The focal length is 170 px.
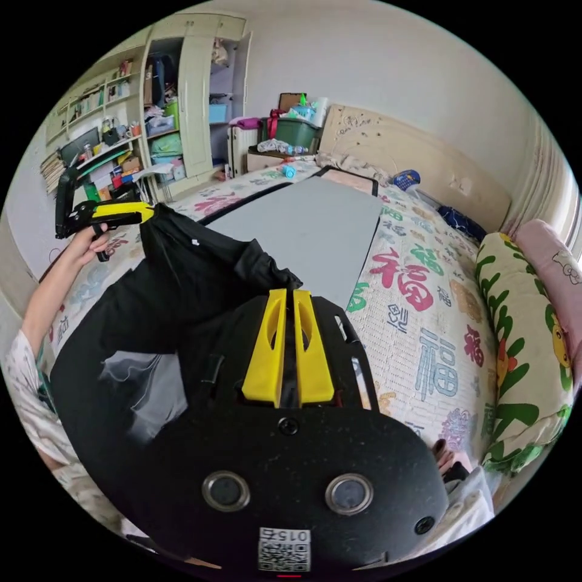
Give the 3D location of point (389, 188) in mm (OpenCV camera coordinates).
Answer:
(967, -1071, 1333)

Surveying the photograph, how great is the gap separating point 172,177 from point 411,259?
11.264 feet

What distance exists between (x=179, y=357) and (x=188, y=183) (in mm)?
3232

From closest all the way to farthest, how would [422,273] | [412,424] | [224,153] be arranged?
[412,424] < [422,273] < [224,153]

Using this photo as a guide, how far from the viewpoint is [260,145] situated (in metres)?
1.603

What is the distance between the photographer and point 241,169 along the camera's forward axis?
2111mm

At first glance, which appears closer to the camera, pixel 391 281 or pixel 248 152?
pixel 391 281

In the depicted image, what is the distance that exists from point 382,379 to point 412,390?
93 millimetres

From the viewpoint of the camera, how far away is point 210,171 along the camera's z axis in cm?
240.8

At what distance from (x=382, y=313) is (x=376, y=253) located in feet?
0.908

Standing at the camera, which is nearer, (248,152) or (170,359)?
(170,359)

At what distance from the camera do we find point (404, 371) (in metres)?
0.343

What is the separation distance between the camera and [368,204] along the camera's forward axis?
92.4cm

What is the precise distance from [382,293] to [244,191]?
880 millimetres

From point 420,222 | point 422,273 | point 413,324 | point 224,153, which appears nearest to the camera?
point 413,324

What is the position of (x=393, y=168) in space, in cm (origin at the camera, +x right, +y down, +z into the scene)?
(122.7, -154.5, 151.0)

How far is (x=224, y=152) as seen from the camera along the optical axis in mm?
2475

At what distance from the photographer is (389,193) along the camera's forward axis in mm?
1223

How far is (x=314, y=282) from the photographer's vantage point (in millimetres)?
468

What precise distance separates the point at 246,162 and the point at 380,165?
1.878 metres

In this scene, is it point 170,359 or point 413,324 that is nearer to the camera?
point 170,359

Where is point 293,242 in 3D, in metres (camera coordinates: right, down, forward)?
(0.004, -0.184, 0.562)

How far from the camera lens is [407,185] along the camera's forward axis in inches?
57.71
